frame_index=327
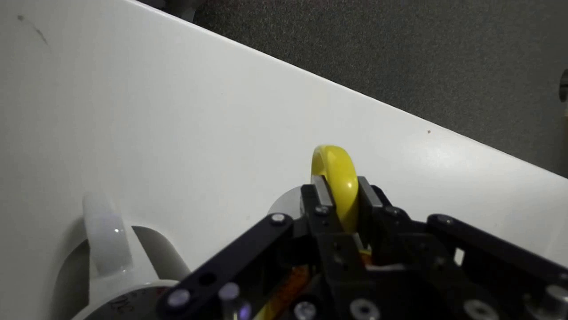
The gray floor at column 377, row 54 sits 162 centimetres from the camera.
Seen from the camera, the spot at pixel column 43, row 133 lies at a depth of 20 centimetres.
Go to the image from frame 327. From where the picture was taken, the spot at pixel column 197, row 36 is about 25 centimetres away.
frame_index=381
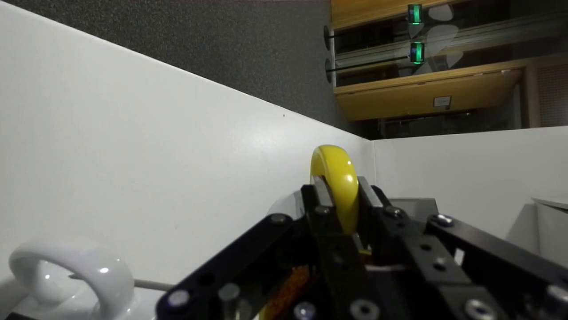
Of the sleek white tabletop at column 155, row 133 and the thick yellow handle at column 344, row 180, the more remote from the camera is the sleek white tabletop.
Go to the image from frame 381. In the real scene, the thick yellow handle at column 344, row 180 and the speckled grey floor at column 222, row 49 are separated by 194 centimetres, point to point.
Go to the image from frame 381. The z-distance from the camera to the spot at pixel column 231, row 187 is 38 centimetres.
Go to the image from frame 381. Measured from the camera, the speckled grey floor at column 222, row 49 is 192 centimetres away.
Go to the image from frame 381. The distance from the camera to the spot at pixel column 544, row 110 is 325 centimetres.
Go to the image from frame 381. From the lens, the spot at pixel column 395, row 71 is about 429 centimetres away.
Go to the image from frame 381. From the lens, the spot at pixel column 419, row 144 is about 144 centimetres away.
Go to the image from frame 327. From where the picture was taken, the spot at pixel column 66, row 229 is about 22 centimetres away.
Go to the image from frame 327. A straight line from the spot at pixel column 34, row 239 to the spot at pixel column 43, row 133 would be 7 centimetres long.
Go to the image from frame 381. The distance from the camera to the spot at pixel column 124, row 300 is 15 centimetres.
